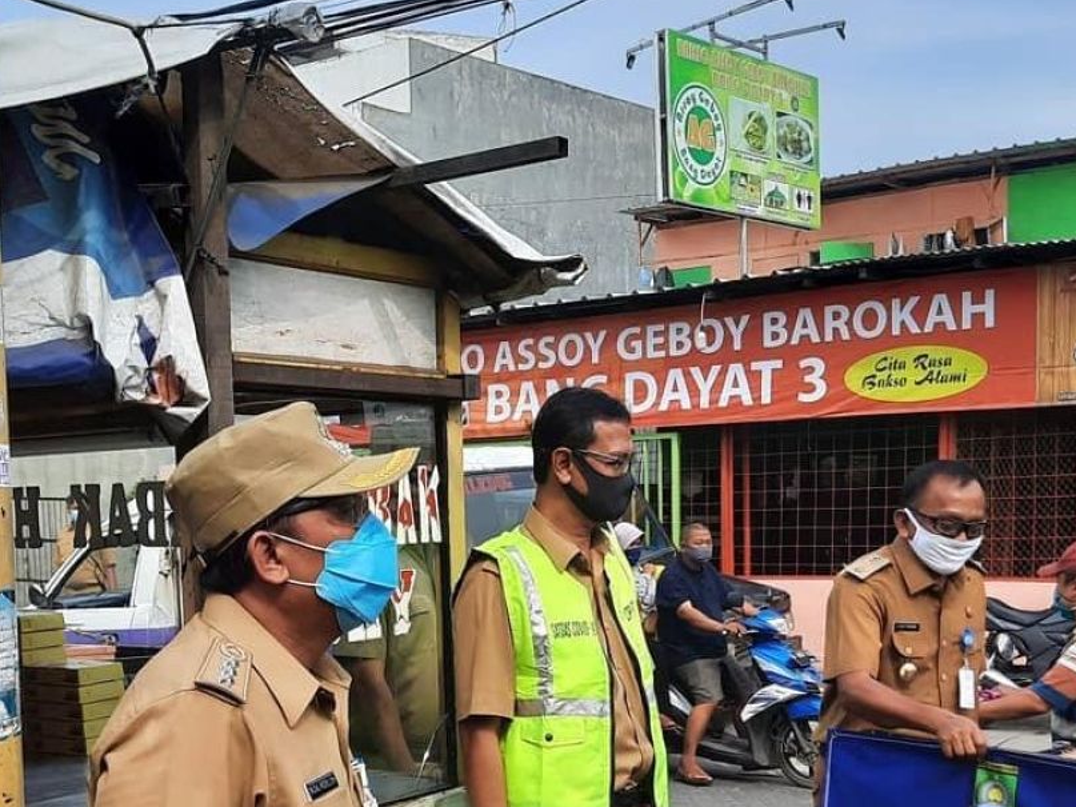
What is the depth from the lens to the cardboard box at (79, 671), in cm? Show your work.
Edges: (22, 672), (124, 672)
True size parallel to the image plane ≈ 39.6 cm
Size in the image = 124 - 22 = 102 px
Focal length ≈ 1290 px
Distance from the camera = focal length · true size / size in the image = 1290 · 39.6 / 102 = 500.8 cm
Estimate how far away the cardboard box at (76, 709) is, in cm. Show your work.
Edges: (22, 713), (114, 709)
True size parallel to the image plane ≈ 35.7 cm
Size in the image = √((114 - 22)² + (713 - 709)²) = 92 px
Distance from the camera = focal length · true size / size in the image = 1290 · 35.7 / 92 = 500.6 cm
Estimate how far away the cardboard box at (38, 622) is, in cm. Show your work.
Edges: (17, 621), (64, 619)
True size parallel to the image plane ≈ 19.1 cm
Size in the image = √((64 - 17)² + (621 - 619)²) = 47 px
Distance from the camera = focal length · true size / size in the image = 1290 · 19.1 / 47 = 524.2 cm
